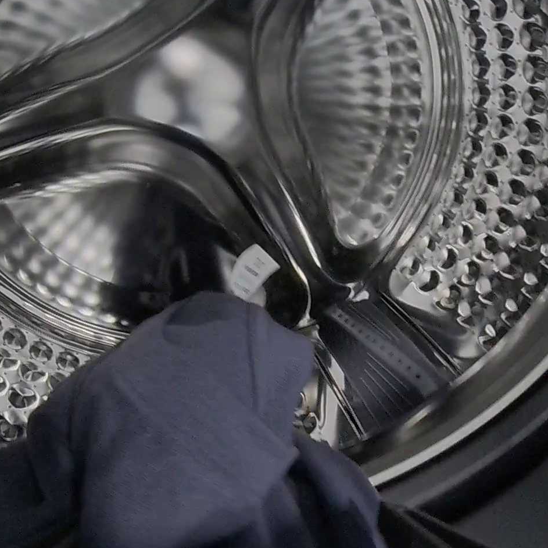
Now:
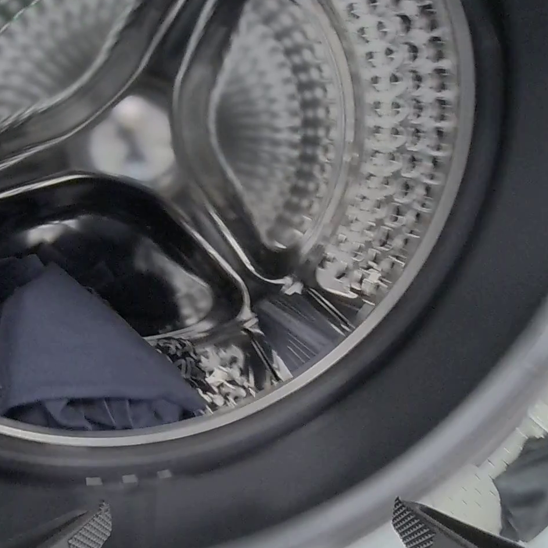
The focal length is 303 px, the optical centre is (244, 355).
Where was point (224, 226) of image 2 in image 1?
[295, 211]
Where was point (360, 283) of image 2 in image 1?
[450, 301]
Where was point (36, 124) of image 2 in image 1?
[64, 61]
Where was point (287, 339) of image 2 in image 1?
[364, 358]
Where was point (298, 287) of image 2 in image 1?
[367, 293]
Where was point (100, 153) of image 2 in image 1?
[145, 107]
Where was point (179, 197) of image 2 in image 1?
[242, 169]
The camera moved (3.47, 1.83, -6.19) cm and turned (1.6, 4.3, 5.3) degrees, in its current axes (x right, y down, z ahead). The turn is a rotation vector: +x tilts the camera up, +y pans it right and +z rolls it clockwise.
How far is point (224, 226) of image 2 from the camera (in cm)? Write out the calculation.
In image 1: (295, 211)
Lens distortion: too large to triangulate
Estimated depth ≈ 31.8 cm
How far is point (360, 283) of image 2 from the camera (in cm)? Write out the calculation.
In image 1: (450, 301)
Lens distortion: too large to triangulate
Estimated depth ≈ 31.4 cm
